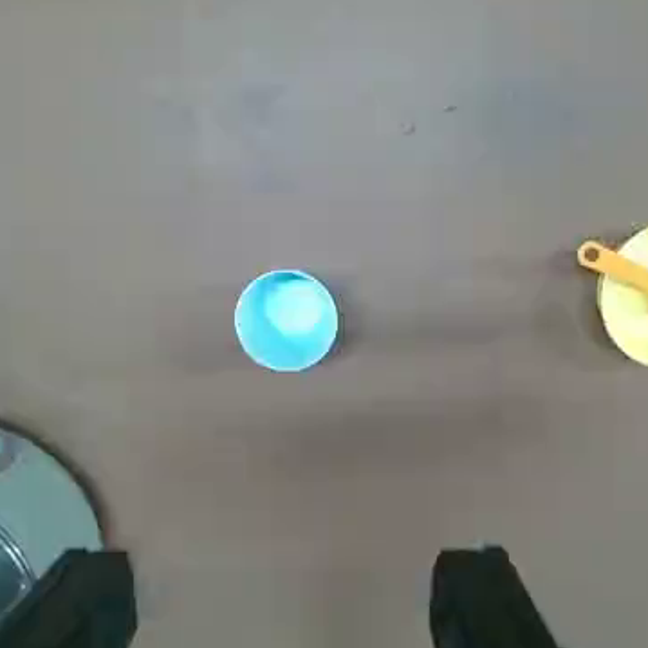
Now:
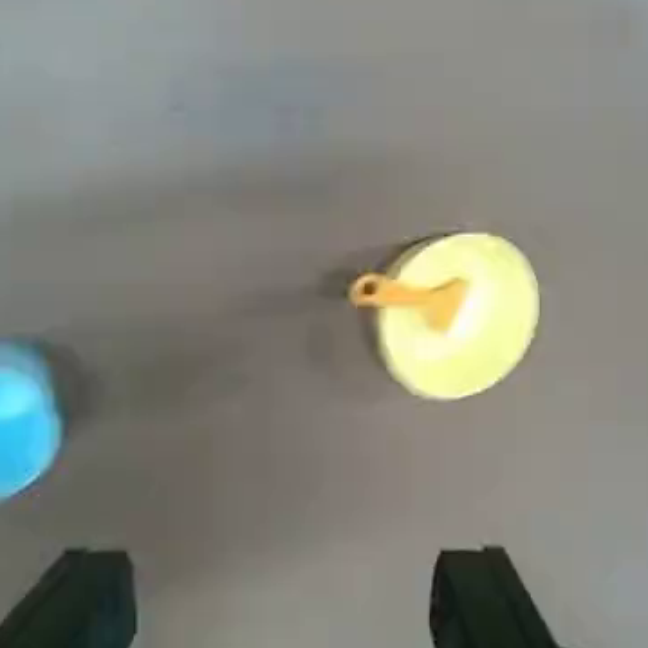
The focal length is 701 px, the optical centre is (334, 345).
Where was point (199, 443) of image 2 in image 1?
[434, 378]
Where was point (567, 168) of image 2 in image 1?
out of view
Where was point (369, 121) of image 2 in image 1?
[607, 123]
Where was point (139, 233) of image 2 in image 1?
[412, 200]
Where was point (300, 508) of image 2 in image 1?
[512, 454]
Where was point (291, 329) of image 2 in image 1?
[522, 292]
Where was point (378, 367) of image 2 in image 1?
[595, 337]
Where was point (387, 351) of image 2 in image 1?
[601, 315]
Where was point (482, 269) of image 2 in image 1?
out of view
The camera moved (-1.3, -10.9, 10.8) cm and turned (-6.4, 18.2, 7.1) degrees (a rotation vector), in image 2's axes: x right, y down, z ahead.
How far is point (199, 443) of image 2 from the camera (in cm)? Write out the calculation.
In image 1: (434, 378)
Lens distortion: small
Corrected for the turn = (434, 378) rotated by (6.4, -18.2, -7.1) degrees = (208, 300)
Parallax in y = 300 - 443 = -143 px
Pixels from centre = 300 - 345 = -45 px
Depth = (focal length * move down - pixels from centre * move ahead) / parallax = (701 * (-10.9) - (-45) * 10.8) / (-143) = (-7640.9 - (-486)) / (-143) = -7154.9 / (-143) = 50.0 cm
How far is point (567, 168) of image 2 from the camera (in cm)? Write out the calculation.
In image 1: out of view, so can't triangulate
Estimated depth ~ 52.9 cm
